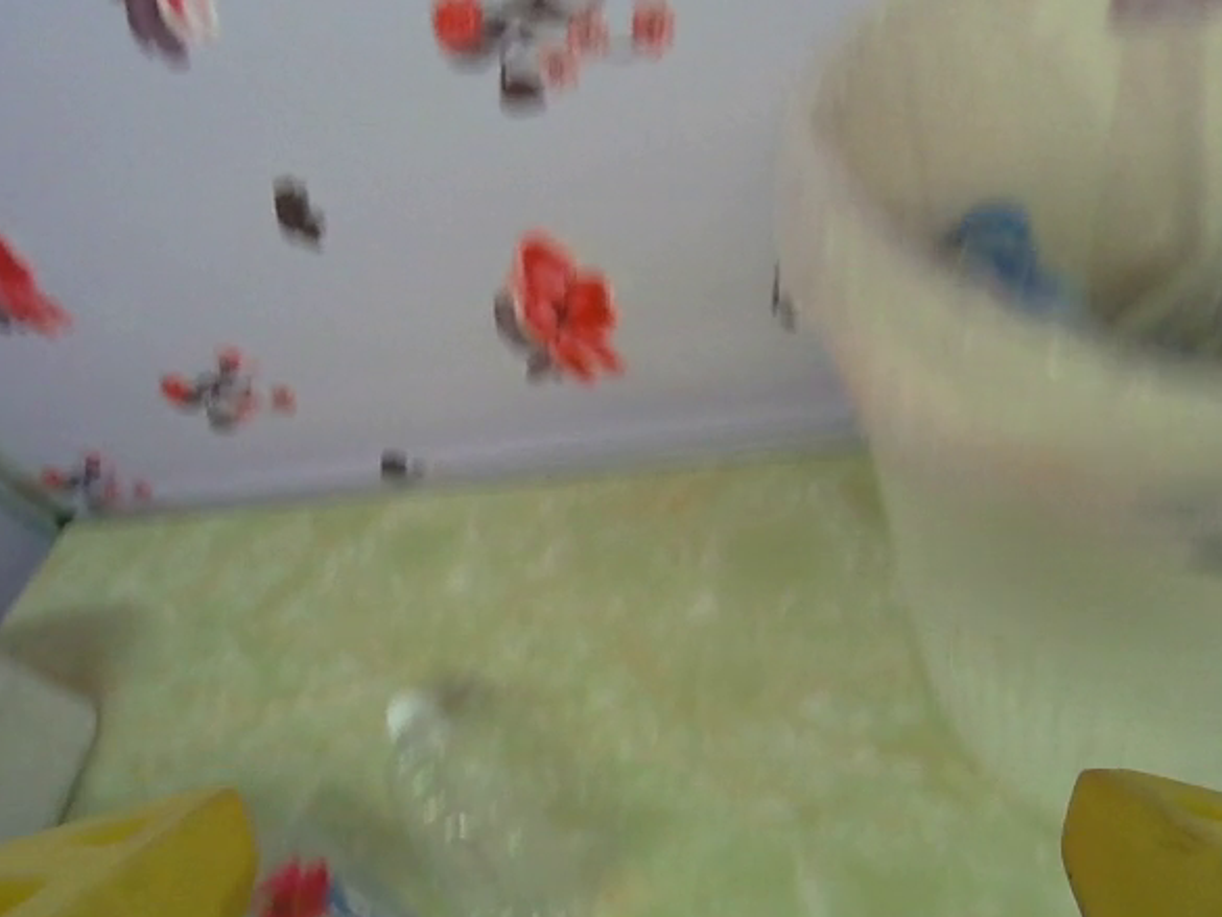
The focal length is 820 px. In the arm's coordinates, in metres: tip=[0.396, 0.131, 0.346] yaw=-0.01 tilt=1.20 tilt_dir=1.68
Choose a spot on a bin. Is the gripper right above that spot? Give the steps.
Bin: pixel (1074, 460)
Spot straight below the gripper: below the picture
Error right in the picture ≈ 0.076 m
Error up in the picture ≈ 0.082 m
Picture right, in the arm's axes = (cos(yaw), sin(yaw)) = (cos(-0.01), sin(-0.01)) = (1.000, -0.010)
Picture up, in the arm's axes = (-sin(yaw), cos(yaw)) = (0.010, 1.000)
Move = error right × picture right + error up × picture up = 0.076 × (1.000, -0.010) + 0.082 × (0.010, 1.000) = (0.077, 0.081) m
New position = tip + move = (0.396, 0.131) + (0.077, 0.081) = (0.473, 0.212) m
Distance to move = √(0.077² + 0.081²) = 0.112 m
Lined up (within 0.02 m)? 0.112 ≥ 0.02, so no
